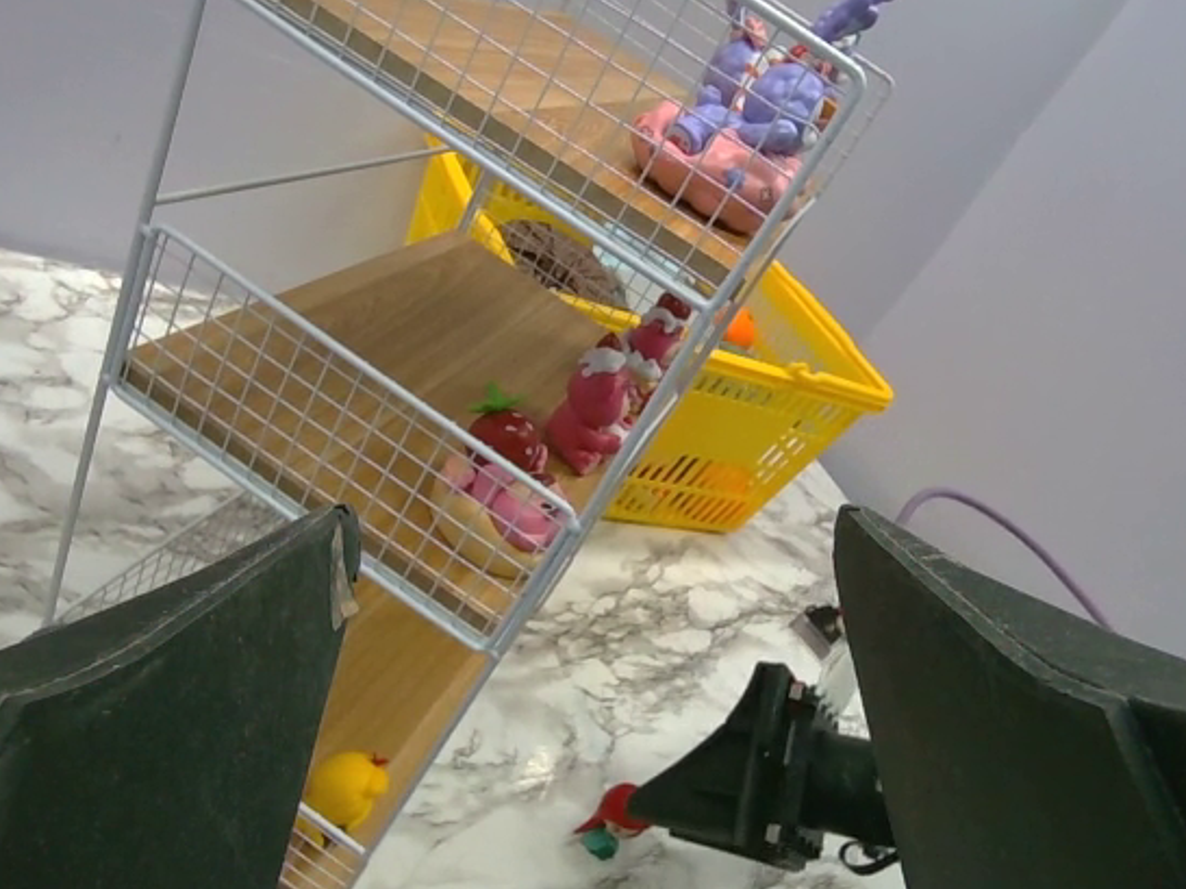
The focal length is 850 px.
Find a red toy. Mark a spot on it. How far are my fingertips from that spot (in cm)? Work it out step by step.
Where the fingertips would meet: pixel (592, 528), depth ≈ 14.9 cm
Red toy: pixel (587, 431), depth ≈ 43.4 cm
Ahead = object depth − fingertip depth = 43.4 − 14.9 = 28.5 cm
Right of the fingertips ≈ -1.5 cm
Down from the fingertips ≈ -1.4 cm
Straight-line distance = √(ahead² + right² + down²) = √(28.5² + (-1.5)² + (-1.4)²) = 28.6 cm
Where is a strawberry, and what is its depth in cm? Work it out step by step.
Location: (500, 427)
Edge pixels: (477, 406), (546, 451)
Apparent size = √((546 − 477)² + (451 − 406)²) = 82 px
Real size ≈ 3.5 cm
Depth = focal length × real size / apparent size = 850 × 3.5 / 82 = 36.3 cm
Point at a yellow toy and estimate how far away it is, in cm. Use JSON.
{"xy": [346, 785], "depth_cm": 44.7}
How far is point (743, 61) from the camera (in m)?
0.304
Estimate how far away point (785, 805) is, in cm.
47.3
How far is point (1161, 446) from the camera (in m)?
0.941
